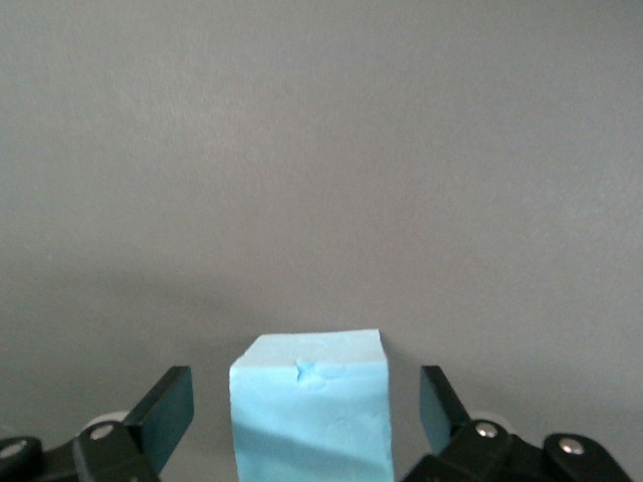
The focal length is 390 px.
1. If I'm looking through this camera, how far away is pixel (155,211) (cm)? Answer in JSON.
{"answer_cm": 20.6}
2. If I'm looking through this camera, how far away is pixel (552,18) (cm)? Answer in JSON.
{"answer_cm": 19.7}
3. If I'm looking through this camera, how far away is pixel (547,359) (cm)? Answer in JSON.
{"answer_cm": 19.7}
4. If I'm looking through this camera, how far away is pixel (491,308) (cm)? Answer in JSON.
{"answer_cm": 19.9}
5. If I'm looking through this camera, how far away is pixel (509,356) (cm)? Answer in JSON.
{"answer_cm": 19.8}
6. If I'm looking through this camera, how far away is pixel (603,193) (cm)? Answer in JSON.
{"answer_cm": 19.6}
